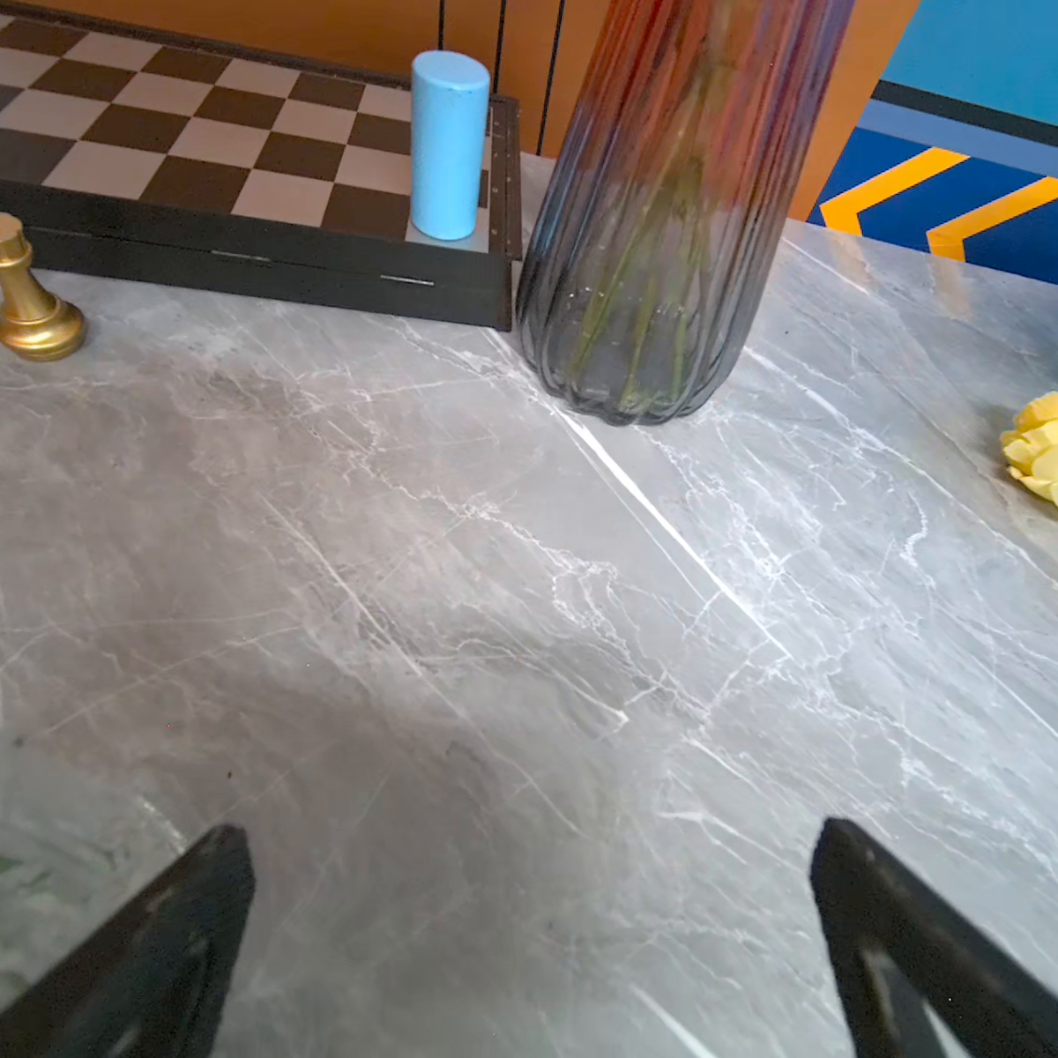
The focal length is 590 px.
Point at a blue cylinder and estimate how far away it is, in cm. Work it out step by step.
Pixel: (450, 147)
Endpoints: (412, 145), (482, 146)
Size in pixels = sqrt((482 - 412)^2 + (146 - 145)^2) = 70 px
Actual size: about 2.8 cm
Depth = focal length * actual size / size in pixels = 590 * 2.8 / 70 = 23.6 cm
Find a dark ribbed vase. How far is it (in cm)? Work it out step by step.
Pixel: (652, 275)
Endpoints: (558, 157), (782, 228)
Size in pixels = sqrt((782 - 558)^2 + (228 - 157)^2) = 235 px
Actual size: about 8.8 cm
Depth = focal length * actual size / size in pixels = 590 * 8.8 / 235 = 22.1 cm
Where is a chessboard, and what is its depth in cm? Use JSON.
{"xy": [119, 121], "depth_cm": 27.1}
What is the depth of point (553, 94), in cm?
39.1
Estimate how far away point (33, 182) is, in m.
0.236
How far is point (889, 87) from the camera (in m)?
0.371
